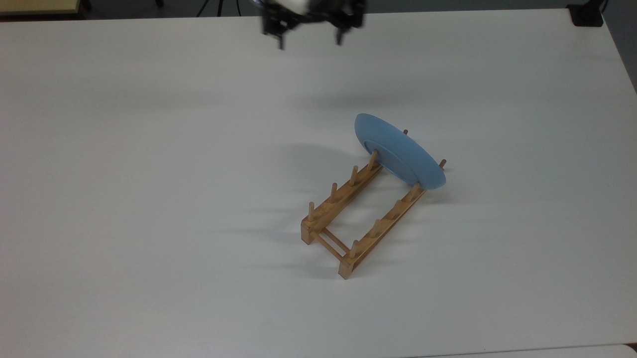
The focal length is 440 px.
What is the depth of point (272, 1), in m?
0.603
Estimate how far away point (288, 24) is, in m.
0.635
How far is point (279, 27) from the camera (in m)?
0.648
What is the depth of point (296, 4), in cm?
50.2
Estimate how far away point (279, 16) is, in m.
0.652
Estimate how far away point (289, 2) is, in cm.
50.5
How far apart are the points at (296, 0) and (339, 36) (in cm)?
19.9
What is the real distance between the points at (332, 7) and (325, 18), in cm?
4.4
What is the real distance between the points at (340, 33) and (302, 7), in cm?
18.0
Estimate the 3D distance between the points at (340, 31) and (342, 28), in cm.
1.4
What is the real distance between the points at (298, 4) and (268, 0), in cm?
12.0
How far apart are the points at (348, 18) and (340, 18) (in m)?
0.025
